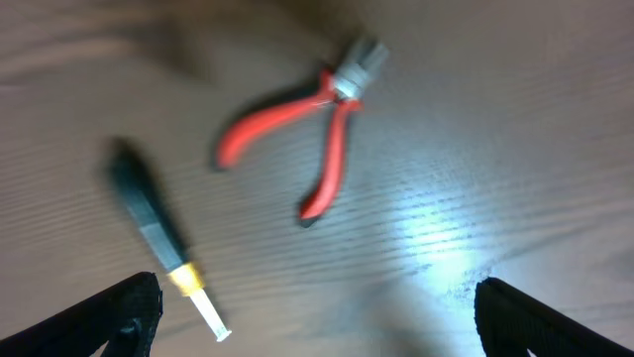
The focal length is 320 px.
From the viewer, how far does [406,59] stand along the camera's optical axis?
0.550 ft

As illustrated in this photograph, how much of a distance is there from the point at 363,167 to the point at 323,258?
7.0cm

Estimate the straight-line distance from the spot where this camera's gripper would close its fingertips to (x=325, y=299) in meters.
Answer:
0.146

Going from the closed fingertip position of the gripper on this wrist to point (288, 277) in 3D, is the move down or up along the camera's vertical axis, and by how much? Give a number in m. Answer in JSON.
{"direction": "down", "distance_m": 0.034}

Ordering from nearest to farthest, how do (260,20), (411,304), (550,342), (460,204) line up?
(550,342)
(260,20)
(460,204)
(411,304)

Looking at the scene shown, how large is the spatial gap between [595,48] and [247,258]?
233 millimetres

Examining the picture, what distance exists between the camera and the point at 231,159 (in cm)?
18.7

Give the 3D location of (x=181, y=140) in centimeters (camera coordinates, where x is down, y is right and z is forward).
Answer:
(-2.2, -8.0, 18.6)

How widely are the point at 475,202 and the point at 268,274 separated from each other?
14.3cm

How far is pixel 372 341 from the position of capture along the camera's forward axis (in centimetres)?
24.7

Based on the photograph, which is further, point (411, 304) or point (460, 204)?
point (411, 304)

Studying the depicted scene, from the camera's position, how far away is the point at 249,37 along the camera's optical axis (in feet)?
0.539

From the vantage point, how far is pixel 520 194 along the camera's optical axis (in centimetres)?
19.7

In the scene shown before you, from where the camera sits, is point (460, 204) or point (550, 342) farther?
point (460, 204)

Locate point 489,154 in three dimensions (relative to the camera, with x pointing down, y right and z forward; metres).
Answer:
(-0.014, 0.100, 0.187)

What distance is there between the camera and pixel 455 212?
20.2 centimetres

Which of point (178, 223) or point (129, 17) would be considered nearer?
point (129, 17)

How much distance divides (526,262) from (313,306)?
0.494ft

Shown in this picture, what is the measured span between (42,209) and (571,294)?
36.4 centimetres

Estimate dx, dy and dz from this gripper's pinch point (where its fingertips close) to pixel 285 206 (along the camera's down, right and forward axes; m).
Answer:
(-0.016, -0.020, 0.107)

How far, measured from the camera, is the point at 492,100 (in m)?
0.175

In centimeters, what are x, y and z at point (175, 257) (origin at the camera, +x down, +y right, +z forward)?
(4.9, -9.0, 20.1)

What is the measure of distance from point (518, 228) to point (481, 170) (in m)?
0.051

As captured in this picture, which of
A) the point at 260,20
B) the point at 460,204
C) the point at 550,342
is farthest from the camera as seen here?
the point at 460,204

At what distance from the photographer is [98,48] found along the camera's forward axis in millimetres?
167

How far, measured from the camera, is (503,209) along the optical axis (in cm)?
20.1

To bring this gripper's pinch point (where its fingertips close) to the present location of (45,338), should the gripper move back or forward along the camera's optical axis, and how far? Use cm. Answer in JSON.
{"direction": "back", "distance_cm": 3.7}
